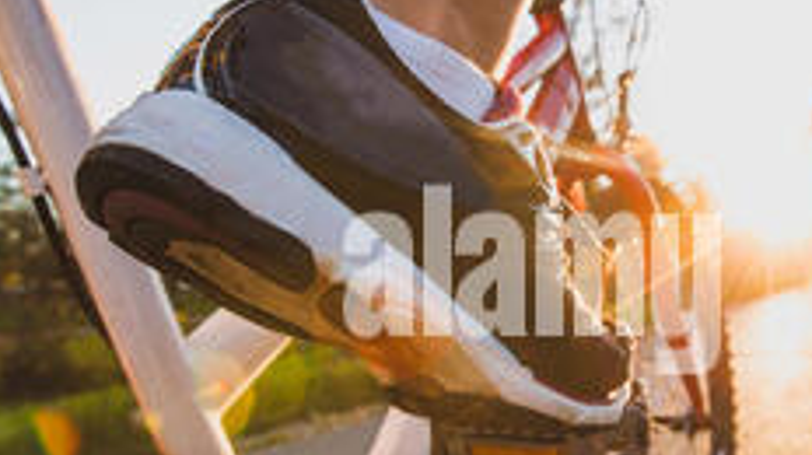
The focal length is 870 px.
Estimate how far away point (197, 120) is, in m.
0.401
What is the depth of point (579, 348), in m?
0.486
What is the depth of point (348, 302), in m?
0.412
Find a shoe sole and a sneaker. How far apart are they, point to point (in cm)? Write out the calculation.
Shoe sole: pixel (302, 260), depth ≈ 40.3 cm
Sneaker: pixel (302, 194), depth ≈ 41.0 cm
Offset in the image plane ≈ 3.2 cm
Depth offset = 41.0 − 40.3 = 0.7 cm
Straight-line distance = √(offset in the image plane² + depth offset²) = √(3.2² + 0.7²) = 3.3 cm
